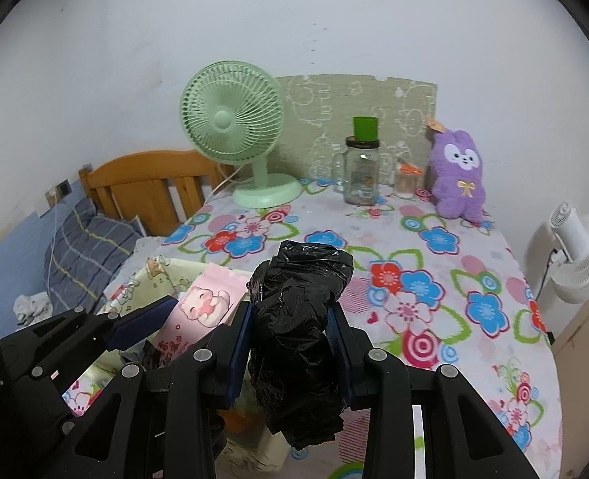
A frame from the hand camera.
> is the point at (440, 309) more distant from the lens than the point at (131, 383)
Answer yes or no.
yes
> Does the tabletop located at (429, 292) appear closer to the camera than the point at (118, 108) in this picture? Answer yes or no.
yes
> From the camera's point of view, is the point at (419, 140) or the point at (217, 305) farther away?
the point at (419, 140)
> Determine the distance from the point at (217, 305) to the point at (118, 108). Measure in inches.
39.2 inches
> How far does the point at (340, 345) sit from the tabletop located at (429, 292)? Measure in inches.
11.0 inches
